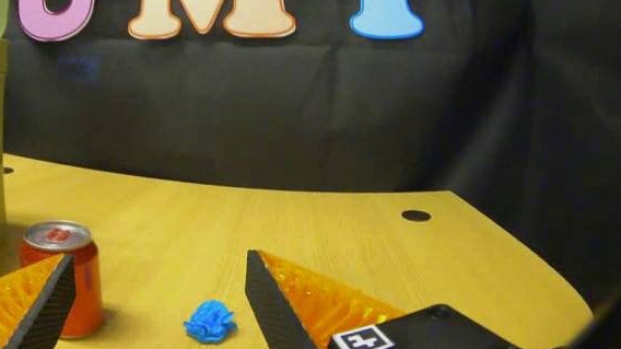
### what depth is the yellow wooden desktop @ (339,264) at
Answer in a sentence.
The camera is 18.4 inches from the yellow wooden desktop @ (339,264).

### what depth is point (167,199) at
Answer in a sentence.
The camera is 24.3 inches from point (167,199).

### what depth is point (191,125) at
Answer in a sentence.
The camera is 28.4 inches from point (191,125).

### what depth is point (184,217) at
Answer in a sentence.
The camera is 21.8 inches from point (184,217).

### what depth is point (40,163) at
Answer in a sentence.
The camera is 26.5 inches from point (40,163).

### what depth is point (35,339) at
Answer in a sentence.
The camera is 2.9 inches from point (35,339).

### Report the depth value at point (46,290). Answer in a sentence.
Point (46,290) sits about 3.7 inches away.

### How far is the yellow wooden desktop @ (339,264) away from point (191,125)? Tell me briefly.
18.8 inches or so.

